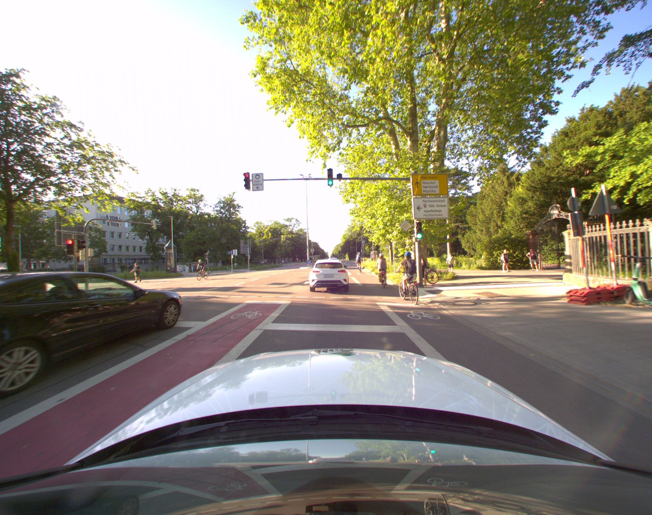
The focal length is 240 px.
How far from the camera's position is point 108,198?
500 inches

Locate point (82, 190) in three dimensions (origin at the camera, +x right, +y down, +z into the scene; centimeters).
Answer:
(-1168, -302, 1147)

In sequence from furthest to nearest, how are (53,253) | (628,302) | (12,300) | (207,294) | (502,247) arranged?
(53,253) → (502,247) → (207,294) → (628,302) → (12,300)

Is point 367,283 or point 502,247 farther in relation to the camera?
point 502,247

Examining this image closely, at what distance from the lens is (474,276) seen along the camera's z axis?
48.8 feet

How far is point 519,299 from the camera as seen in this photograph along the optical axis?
7357mm

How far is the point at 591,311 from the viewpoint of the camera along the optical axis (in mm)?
5558

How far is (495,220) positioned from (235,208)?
4838 centimetres

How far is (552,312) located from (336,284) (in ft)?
22.5

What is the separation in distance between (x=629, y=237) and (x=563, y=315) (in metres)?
3.91

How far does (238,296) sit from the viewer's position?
33.7 feet

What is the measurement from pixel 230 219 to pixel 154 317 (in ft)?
174

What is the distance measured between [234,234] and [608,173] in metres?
54.8

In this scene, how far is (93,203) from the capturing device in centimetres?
1228

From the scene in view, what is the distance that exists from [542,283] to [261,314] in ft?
36.7

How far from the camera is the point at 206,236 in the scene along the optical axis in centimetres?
5075

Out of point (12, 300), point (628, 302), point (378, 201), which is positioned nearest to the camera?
point (12, 300)

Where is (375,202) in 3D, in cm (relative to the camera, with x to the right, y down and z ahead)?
(261, -312, 1429)

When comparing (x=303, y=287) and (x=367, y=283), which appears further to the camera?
(x=367, y=283)

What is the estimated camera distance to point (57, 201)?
40.4 feet

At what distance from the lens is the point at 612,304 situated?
5913mm

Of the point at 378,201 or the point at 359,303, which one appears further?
the point at 378,201

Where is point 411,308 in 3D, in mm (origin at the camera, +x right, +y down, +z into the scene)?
(2500, 1585, 7510)
